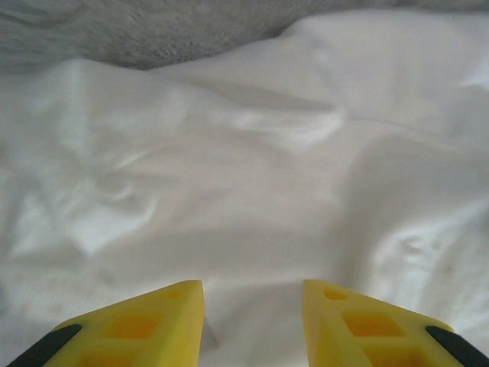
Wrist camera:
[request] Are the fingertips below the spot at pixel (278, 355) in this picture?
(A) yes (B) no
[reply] B
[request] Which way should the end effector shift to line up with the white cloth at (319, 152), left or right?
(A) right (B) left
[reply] A
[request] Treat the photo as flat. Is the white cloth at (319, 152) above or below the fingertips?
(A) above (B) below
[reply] A
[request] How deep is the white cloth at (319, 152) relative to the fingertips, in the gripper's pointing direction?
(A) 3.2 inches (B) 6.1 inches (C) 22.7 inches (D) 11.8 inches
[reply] A
